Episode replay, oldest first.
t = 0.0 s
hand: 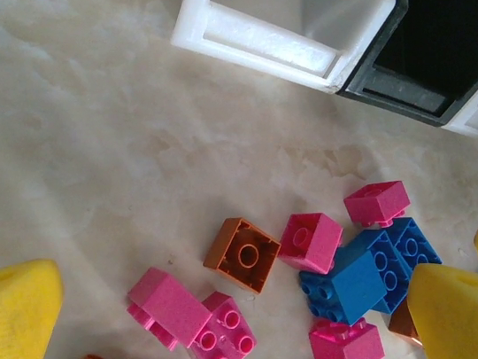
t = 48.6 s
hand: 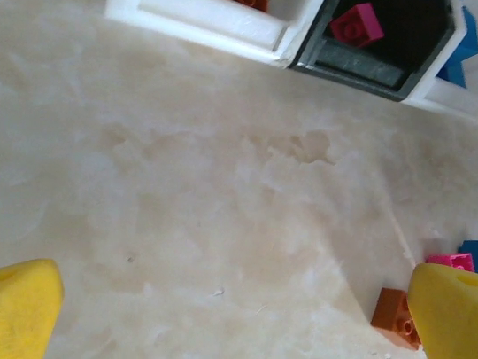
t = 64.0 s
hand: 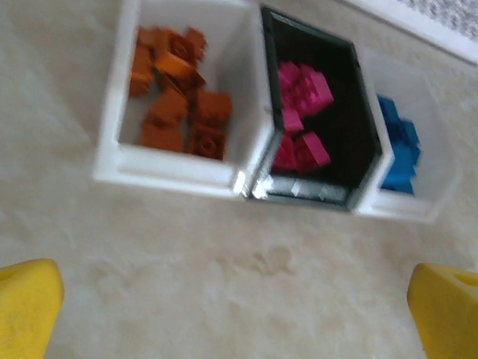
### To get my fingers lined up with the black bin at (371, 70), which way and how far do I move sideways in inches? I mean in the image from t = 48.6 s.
4.1 in to the right

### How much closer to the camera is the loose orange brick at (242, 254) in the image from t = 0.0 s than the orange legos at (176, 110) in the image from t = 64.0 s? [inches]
3.4 in

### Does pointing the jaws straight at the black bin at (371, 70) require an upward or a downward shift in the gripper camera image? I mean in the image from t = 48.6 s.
Up

